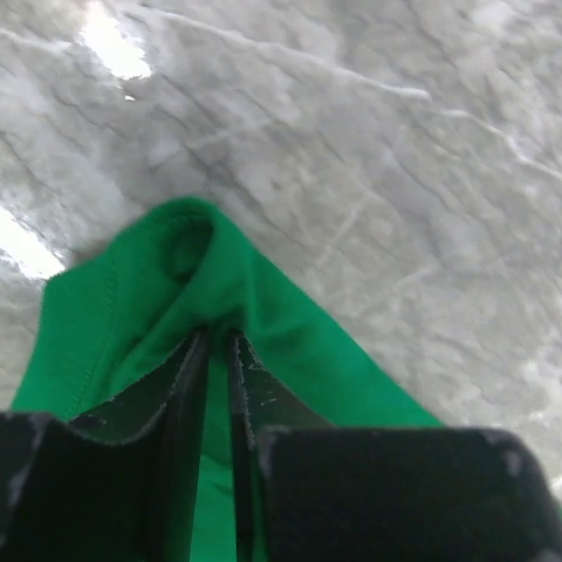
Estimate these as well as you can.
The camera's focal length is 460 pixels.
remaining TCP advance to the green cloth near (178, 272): 13 millimetres
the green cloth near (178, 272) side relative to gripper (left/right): Left
